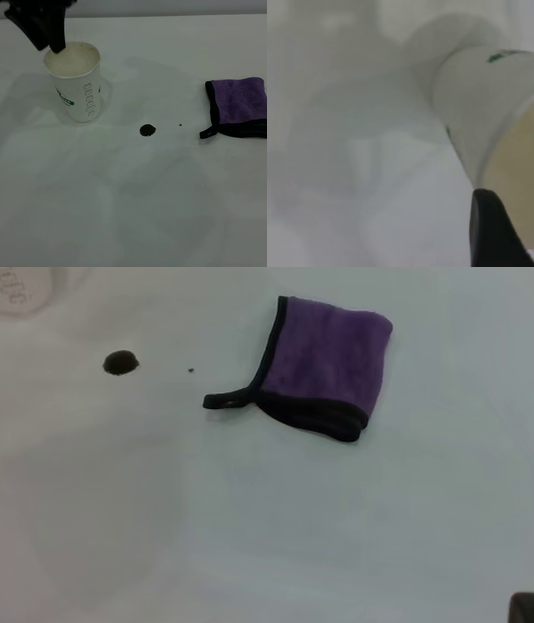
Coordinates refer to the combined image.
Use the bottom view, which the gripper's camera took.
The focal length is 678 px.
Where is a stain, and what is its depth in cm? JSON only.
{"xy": [119, 362], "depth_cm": 57.5}
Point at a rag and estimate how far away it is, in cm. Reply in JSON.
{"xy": [322, 370], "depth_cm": 57.1}
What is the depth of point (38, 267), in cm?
57.1
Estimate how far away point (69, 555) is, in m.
0.483
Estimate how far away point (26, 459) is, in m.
0.520
